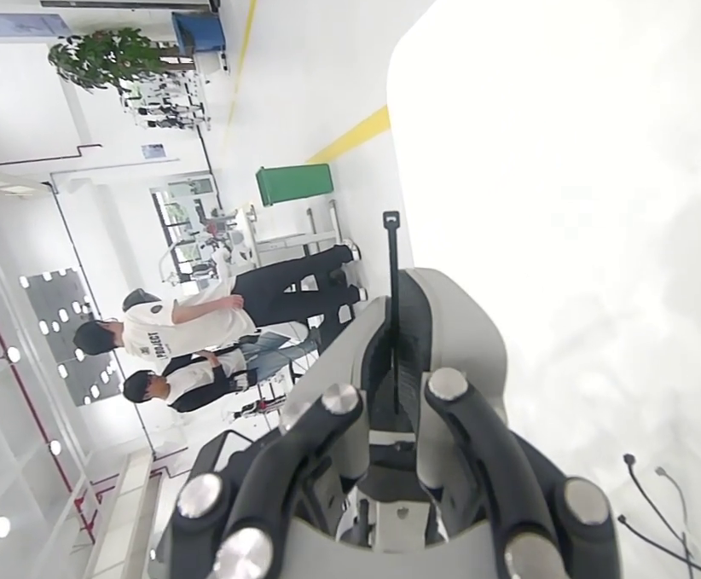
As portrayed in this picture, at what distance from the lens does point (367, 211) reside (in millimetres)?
2233

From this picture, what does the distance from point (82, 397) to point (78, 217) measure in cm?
260.2

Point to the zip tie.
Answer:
(394,251)

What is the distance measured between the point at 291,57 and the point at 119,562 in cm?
586.3

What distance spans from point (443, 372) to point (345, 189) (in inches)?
97.10

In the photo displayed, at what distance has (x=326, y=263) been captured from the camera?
101.00 inches

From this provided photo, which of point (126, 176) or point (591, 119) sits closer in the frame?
point (591, 119)

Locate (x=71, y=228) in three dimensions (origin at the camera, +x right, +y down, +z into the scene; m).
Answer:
(-3.943, -0.877, 5.970)

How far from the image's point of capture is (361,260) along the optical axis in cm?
254.1

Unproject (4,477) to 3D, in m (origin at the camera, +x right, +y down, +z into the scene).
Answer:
(-3.699, 2.051, 4.573)

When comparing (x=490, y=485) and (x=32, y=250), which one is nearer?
(x=490, y=485)

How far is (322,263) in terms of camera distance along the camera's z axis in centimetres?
256.2

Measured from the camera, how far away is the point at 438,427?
81 mm

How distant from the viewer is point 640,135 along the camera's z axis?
182 mm

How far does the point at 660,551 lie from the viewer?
22.2cm

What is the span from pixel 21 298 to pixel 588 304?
284.39 inches

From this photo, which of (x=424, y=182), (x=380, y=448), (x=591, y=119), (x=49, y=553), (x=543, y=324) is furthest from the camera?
(x=49, y=553)

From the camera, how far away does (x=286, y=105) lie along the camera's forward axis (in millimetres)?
3196
